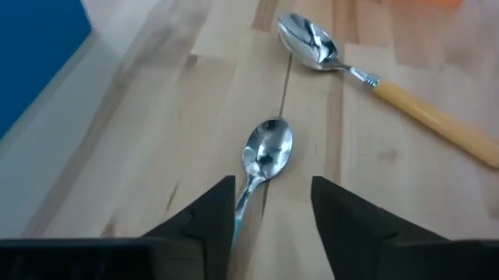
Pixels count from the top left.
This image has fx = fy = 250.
[request] find the forward offset of the spoon near (307, 41) from the fingertips along the approach axis
In centimetres, please. Tell me briefly.
[reply] Close to 12.2 cm.
[request] The spoon near (307, 41), relative to the gripper: left side or right side? Tell me briefly.
[reply] Going by the photo, right.
[request] need the TCP aimed at the spoon near (307, 41), camera frame up or down? Tell me briefly.
[reply] That's a move up.
